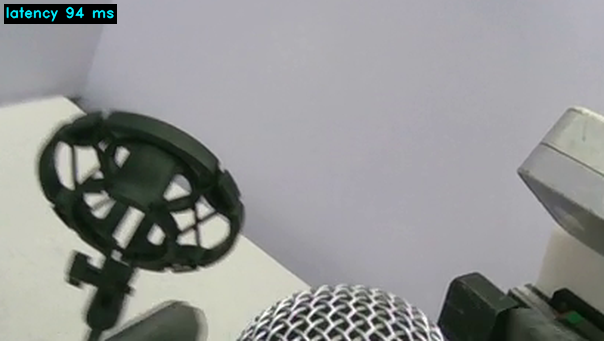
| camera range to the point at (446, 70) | 30.4 inches |
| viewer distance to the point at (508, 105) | 29.4 inches |
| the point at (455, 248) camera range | 32.1 inches |
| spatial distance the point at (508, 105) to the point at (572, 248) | 23.9 inches |
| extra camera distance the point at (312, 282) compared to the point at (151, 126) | 25.6 inches |
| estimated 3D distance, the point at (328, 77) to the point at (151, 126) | 23.0 inches |
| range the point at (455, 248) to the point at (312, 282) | 8.9 inches |
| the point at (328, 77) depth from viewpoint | 33.3 inches |
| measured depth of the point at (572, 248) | 6.8 inches |
